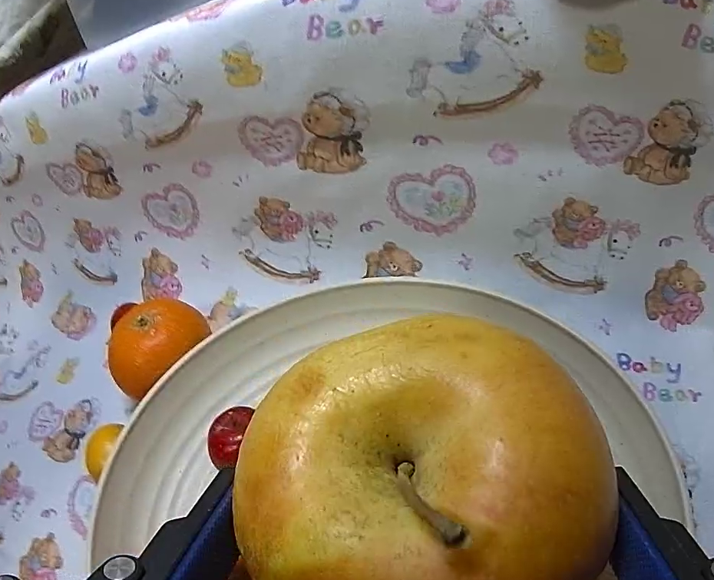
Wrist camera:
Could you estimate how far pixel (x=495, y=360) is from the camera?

I'd say 0.086 metres.

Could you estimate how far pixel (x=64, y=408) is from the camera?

I'd say 0.216 metres.

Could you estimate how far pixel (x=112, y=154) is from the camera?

I'd say 0.207 metres.

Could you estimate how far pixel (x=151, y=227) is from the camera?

I'd say 0.239 metres.

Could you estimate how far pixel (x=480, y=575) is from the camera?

I'd say 0.062 metres.

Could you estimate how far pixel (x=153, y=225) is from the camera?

I'd say 0.238 metres.

